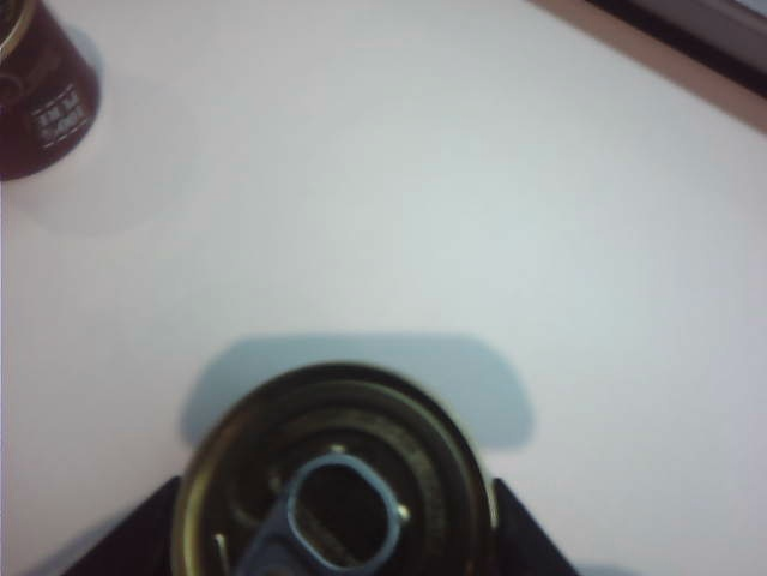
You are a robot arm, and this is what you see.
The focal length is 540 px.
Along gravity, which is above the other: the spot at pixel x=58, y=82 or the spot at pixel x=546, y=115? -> the spot at pixel x=58, y=82
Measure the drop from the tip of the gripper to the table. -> about 3.4 centimetres
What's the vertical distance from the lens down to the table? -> about 13.6 centimetres
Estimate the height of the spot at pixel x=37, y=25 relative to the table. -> about 3.5 centimetres
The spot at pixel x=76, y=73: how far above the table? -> about 1.7 centimetres
